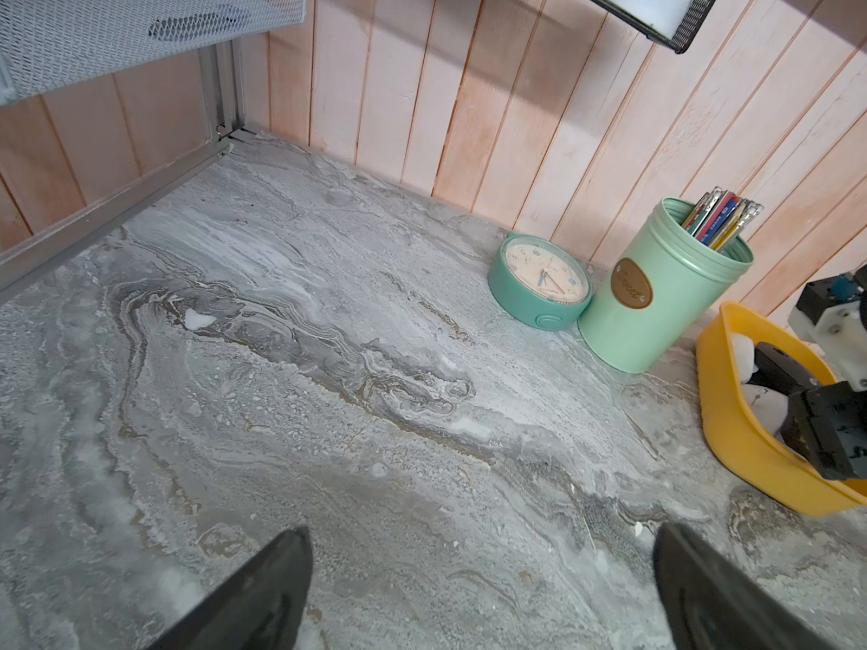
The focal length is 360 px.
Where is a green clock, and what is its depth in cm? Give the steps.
Position in the image: (537, 278)
Opposite edges: (495, 258), (583, 309)
Apparent size = sqrt((583 - 495)**2 + (309 - 258)**2) = 102 px
True size ~ 11.1 cm
Depth = focal length * true size / apparent size = 360 * 11.1 / 102 = 39.2 cm
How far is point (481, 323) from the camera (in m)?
0.39
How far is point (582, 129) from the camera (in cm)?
48.1
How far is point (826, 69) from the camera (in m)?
0.42
